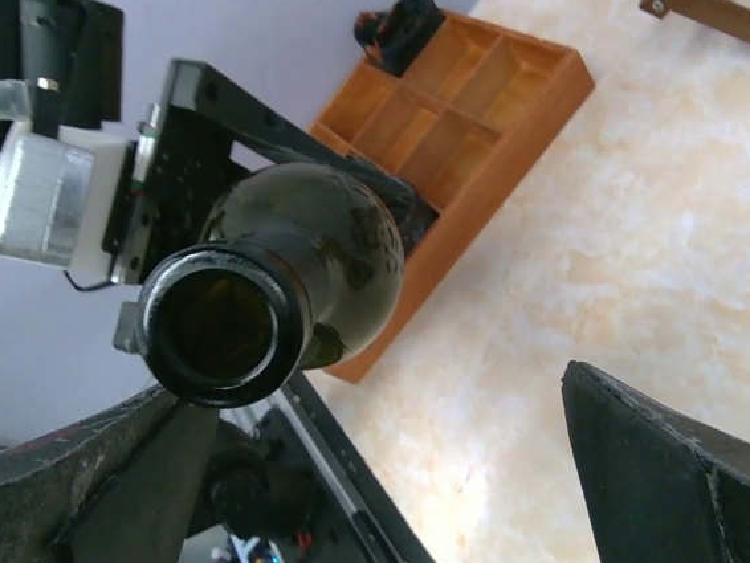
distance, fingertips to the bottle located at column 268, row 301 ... 5.7 centimetres
